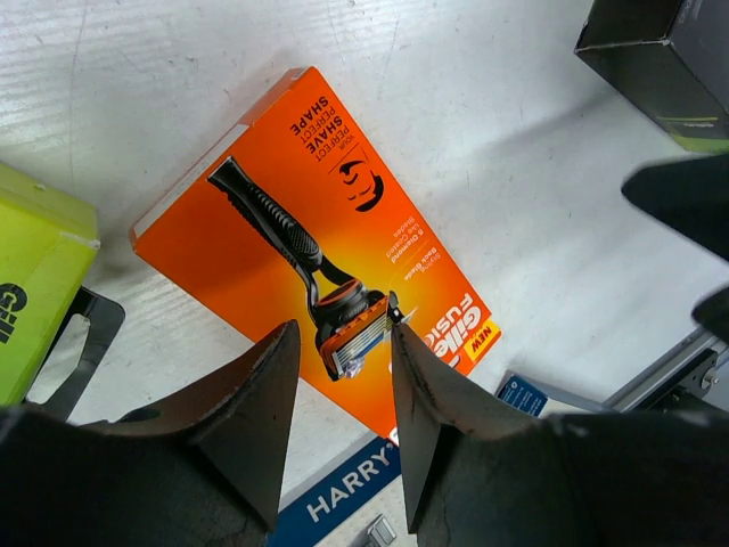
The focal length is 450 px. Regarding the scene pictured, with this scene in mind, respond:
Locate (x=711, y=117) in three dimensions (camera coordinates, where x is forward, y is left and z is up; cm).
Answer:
(29.6, -23.3, 10.7)

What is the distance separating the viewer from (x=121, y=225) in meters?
0.181

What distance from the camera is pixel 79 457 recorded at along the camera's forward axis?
0.127ft

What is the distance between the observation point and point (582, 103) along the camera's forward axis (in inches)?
11.54

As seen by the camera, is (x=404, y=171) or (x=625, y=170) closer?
(x=404, y=171)

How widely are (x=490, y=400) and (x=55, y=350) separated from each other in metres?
0.180

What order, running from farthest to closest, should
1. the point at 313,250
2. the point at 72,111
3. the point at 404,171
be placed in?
the point at 404,171 → the point at 313,250 → the point at 72,111

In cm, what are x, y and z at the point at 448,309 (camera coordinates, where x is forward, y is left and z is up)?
(25.7, -4.9, -1.8)

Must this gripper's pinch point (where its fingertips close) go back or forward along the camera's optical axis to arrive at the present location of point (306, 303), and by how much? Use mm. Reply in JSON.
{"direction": "forward", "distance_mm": 59}

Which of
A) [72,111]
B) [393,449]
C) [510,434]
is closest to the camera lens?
[510,434]

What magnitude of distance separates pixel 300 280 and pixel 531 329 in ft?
0.710

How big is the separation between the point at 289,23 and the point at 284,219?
0.083 m

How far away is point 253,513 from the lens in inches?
3.44

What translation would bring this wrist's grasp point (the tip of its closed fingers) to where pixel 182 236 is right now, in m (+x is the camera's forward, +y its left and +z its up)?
(0.021, 0.064, 0.033)

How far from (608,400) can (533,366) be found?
14.6cm

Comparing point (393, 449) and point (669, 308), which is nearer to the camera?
point (393, 449)

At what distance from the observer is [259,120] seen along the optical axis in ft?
0.561

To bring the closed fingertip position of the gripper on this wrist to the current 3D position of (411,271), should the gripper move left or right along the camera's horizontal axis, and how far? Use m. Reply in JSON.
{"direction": "right", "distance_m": 0.031}

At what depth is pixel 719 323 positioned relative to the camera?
0.378 ft

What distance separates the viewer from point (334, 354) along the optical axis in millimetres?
226

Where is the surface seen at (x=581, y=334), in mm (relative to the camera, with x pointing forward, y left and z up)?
(383, -189, -48)

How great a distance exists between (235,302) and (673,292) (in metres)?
0.448

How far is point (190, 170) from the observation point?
18.5 centimetres

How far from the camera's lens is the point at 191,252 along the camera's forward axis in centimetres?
17.4

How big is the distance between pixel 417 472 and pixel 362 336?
0.477 ft

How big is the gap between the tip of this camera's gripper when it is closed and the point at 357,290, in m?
0.072

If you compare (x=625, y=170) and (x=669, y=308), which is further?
(x=669, y=308)
